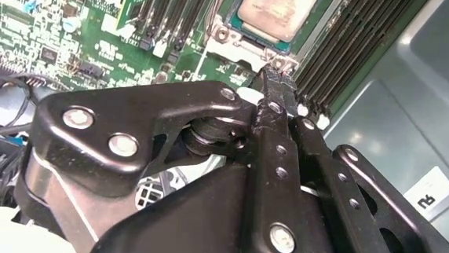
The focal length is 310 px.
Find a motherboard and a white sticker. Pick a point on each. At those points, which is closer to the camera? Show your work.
Motherboard: at (114, 1), depth ≈ 21.2 cm
White sticker: at (426, 194), depth ≈ 15.6 cm
Compare the depths: 15.6 < 21.2
Closer to the camera: white sticker
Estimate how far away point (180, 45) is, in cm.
21.8
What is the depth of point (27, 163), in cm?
7.0
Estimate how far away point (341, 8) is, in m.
0.21
